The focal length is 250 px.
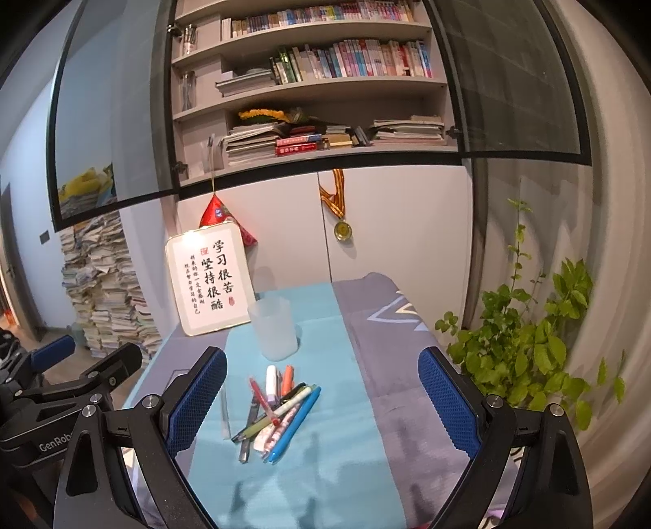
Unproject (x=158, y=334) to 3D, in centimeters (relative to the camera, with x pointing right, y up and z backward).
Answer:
(-82.2, -28.3, -102.7)

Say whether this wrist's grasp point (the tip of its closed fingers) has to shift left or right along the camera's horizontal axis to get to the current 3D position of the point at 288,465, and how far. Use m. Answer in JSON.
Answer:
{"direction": "left", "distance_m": 0.043}

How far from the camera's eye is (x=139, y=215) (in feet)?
2.343

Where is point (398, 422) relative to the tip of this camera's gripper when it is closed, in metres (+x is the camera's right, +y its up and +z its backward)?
(0.095, -0.151, -0.146)

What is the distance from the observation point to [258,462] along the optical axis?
24.1cm

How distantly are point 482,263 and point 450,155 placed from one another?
437 mm

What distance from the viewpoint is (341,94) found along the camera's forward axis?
0.772 m

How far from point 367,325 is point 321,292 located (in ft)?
0.671

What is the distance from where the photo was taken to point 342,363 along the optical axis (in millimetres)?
403

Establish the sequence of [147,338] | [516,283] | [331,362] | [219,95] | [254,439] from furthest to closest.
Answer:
[147,338] → [219,95] → [516,283] → [331,362] → [254,439]

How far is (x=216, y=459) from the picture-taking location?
240 millimetres

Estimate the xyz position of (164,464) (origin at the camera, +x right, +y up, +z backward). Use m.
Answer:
(-0.042, -0.049, -0.042)

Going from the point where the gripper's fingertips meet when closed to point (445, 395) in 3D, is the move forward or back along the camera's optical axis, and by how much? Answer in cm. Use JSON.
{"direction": "back", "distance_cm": 4.6}

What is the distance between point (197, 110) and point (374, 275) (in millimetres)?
842

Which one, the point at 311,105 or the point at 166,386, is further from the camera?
the point at 311,105

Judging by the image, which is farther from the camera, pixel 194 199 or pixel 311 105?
pixel 311 105

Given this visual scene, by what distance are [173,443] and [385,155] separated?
85.6cm

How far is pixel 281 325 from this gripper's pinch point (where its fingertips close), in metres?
0.293

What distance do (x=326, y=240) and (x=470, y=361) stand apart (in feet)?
1.867

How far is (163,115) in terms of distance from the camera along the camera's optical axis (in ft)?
2.056

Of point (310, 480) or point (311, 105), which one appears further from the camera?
point (311, 105)

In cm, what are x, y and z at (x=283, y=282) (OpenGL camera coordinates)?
(-14.3, -1.6, -88.4)

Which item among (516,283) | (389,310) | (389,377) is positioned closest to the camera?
(389,377)

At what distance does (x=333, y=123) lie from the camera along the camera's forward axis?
35.21 inches

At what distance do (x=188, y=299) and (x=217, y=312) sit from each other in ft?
0.260

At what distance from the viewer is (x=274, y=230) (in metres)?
0.811

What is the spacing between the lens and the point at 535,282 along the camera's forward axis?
0.522 metres
